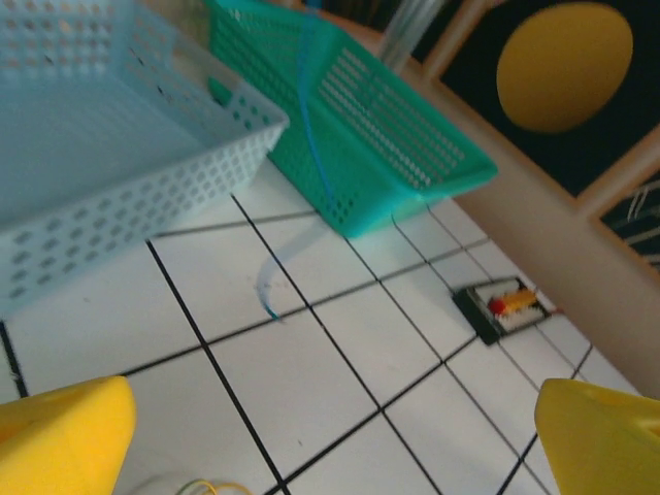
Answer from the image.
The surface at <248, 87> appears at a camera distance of 375 millimetres.
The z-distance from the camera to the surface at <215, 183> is 337 millimetres.
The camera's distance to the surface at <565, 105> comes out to 595 millimetres.
